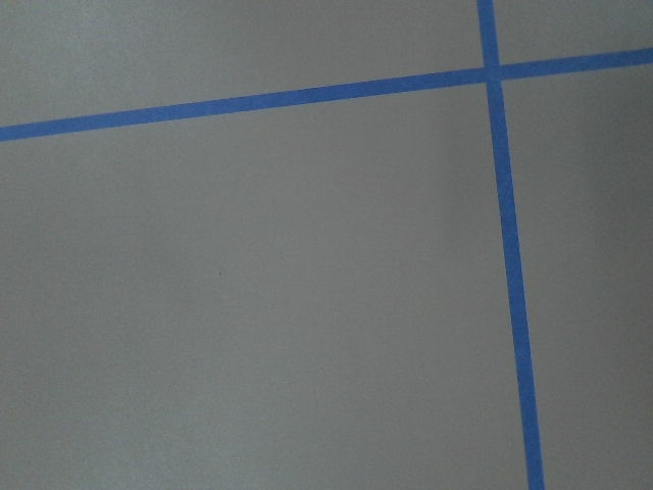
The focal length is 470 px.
The depth at the point at <254, 437> is 12.4 inches.
The picture puts the point at <419, 376> at a depth of 12.1 inches.
A string stretched from the point at <441, 377> to the point at <222, 234> would measure 6.7 inches.
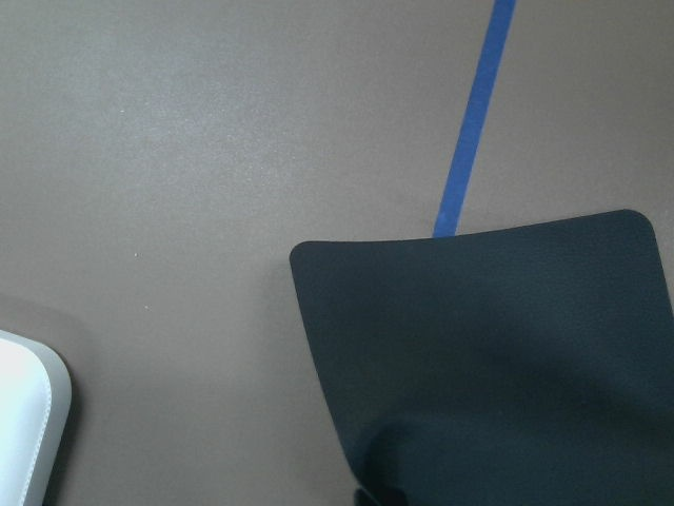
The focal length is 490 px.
The depth at the point at <656, 306> is 8.2 inches.
The picture puts the point at <368, 438> at a depth of 7.9 inches.
A string stretched from the point at <322, 34> to the point at <407, 157> would measure 3.1 inches.
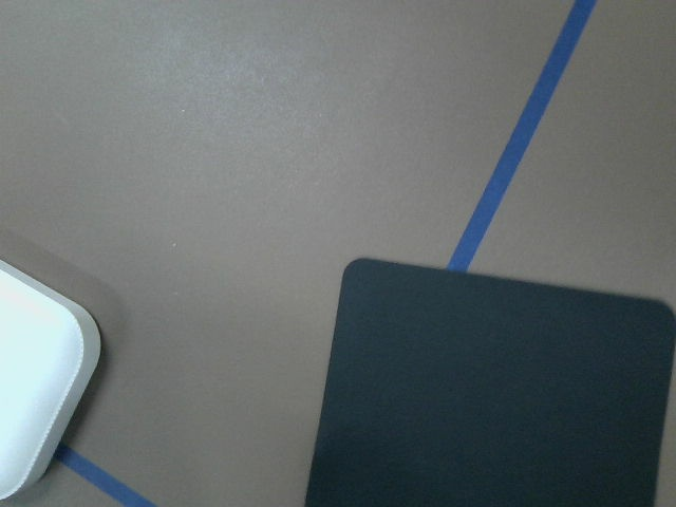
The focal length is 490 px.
The depth at the point at <130, 85> is 11.2 inches.
The picture puts the point at <54, 261> at a depth of 11.1 inches.
A string stretched from the point at <635, 476> to the point at <47, 29> would measure 15.8 inches.
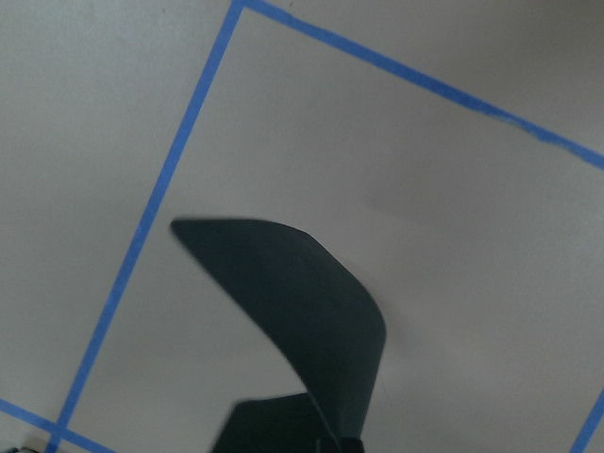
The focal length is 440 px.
The depth at the point at <480, 25> is 12.8 inches.
The picture puts the point at <49, 158> at a depth of 13.8 inches.
A string stretched from the point at <49, 158> to the point at <480, 25> would measure 13.8 inches.
